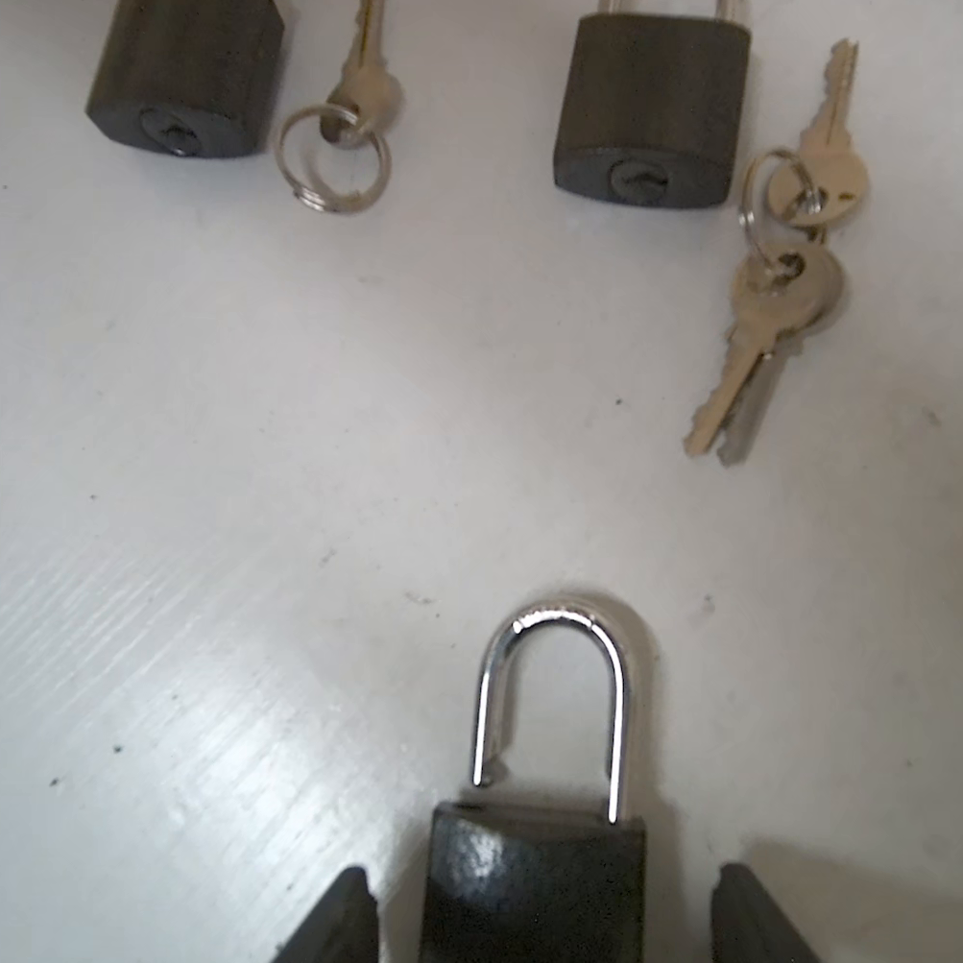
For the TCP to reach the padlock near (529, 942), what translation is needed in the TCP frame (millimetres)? The fingertips need to go 1 millimetre to the left, 3 millimetres down and 4 millimetres back.
